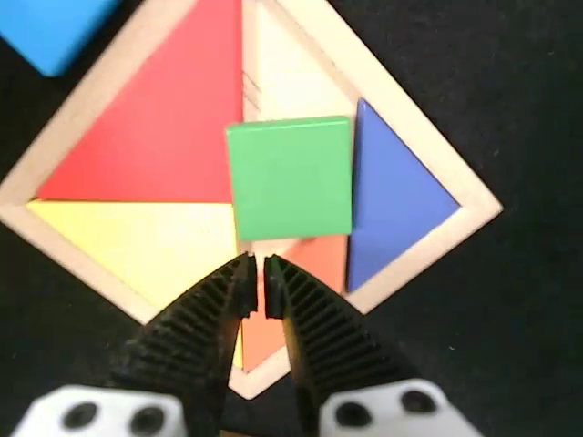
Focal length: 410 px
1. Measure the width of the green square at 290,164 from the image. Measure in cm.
3.7
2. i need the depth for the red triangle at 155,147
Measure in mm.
129
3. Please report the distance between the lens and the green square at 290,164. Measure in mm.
125
